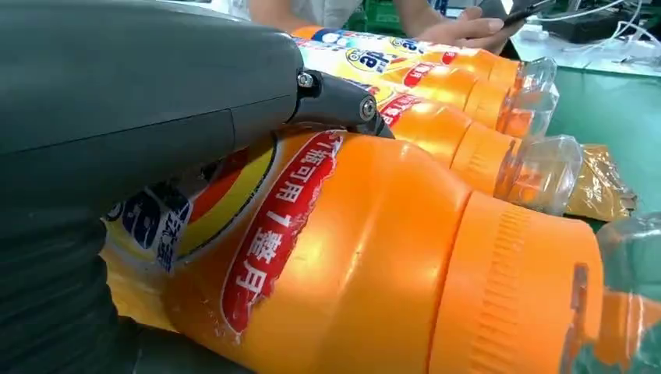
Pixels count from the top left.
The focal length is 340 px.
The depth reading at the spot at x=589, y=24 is twenty-six inches.
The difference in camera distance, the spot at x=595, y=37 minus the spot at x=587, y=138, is thirteen inches.
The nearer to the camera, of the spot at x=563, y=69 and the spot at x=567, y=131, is the spot at x=567, y=131.
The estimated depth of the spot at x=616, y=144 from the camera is twelve inches.
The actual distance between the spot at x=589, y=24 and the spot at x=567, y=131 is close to twenty inches.
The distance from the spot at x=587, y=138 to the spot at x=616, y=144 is one inch.
